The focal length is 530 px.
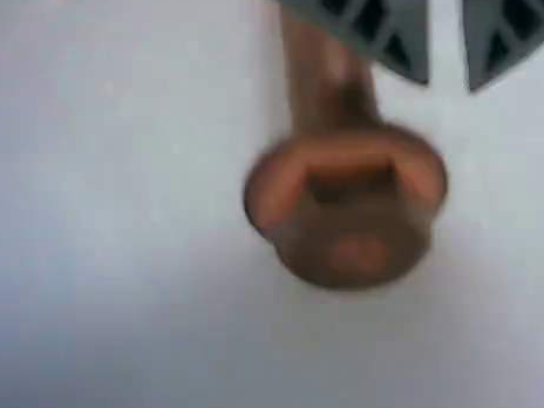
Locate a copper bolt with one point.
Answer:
(344, 204)

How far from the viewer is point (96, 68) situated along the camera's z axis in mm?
161

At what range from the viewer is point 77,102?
0.167 m

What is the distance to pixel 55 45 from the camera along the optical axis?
0.159 meters

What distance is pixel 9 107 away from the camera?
6.69 inches

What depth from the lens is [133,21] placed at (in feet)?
0.500

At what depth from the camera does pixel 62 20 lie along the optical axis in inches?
6.12
